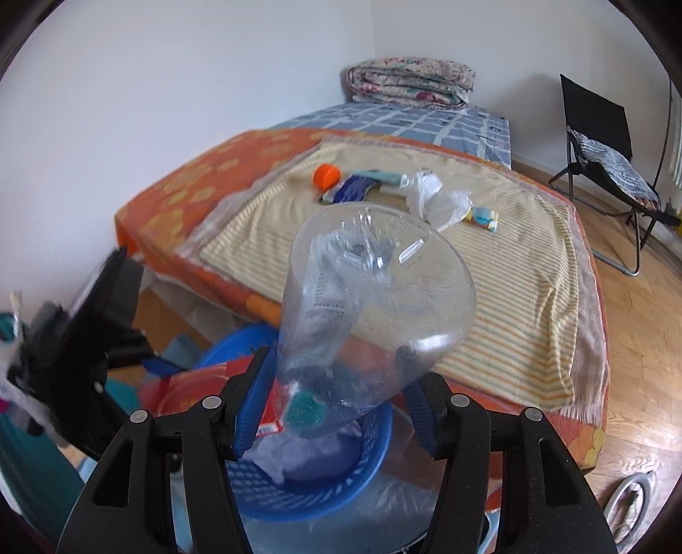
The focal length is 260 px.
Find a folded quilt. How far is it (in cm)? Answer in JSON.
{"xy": [411, 81], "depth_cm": 108.6}
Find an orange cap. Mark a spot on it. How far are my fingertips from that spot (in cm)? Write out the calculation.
Where the fingertips would meet: pixel (337, 355), depth ~ 12.9 cm
Orange cap: pixel (327, 174), depth ~ 39.9 cm
Ahead = object depth - fingertip depth = 39.9 - 12.9 = 27.0 cm
Right of the fingertips ~ -1.5 cm
Down from the fingertips ~ -21.1 cm
Distance = sqrt(ahead**2 + right**2 + down**2) = sqrt(27.0**2 + (-1.5)**2 + (-21.1)**2) = 34.3 cm
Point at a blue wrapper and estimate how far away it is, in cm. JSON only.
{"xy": [353, 189], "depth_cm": 39.5}
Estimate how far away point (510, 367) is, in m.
0.209
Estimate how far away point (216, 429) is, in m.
0.065
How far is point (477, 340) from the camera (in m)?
0.233
